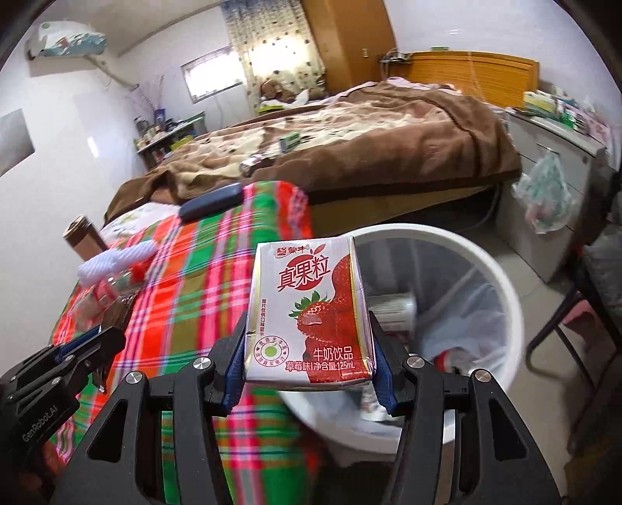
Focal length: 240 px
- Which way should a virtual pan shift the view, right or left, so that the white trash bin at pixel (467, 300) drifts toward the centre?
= right
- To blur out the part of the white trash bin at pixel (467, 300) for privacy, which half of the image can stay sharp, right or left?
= left
